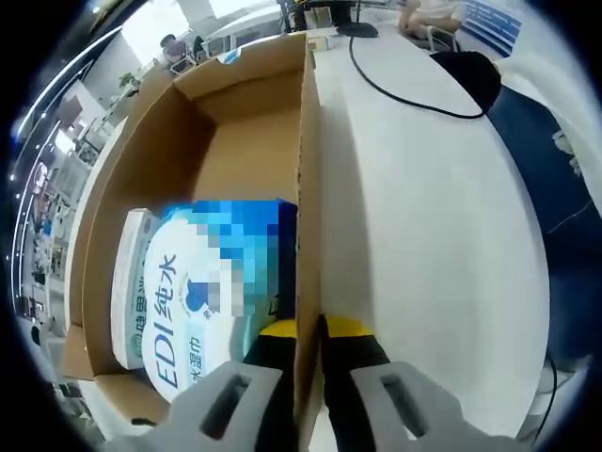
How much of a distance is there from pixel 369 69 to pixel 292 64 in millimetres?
157

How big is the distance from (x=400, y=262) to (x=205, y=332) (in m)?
0.123

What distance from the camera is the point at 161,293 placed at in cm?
7.7

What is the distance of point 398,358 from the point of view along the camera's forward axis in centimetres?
10.3

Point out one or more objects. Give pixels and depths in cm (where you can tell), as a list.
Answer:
- black cable (399,99)
- white table (433,235): 12.7 cm
- open brown cardboard box (246,155): 17.9 cm

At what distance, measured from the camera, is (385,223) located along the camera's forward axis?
137 mm

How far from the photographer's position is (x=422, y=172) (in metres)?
0.145

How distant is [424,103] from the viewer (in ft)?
0.578

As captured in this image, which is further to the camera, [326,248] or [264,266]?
[326,248]

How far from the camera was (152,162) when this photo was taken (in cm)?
13.0

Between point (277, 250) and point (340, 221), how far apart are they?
6.4 cm

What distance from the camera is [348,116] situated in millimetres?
180

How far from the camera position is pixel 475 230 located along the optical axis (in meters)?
0.121

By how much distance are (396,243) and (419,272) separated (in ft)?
0.089

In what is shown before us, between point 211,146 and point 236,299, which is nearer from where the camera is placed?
point 236,299

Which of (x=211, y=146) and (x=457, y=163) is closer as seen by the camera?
(x=457, y=163)

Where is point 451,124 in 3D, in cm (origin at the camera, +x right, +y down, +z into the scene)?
(15.8, -11.7, 16.0)

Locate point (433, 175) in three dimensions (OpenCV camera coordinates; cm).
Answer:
(10.4, -4.5, 14.3)
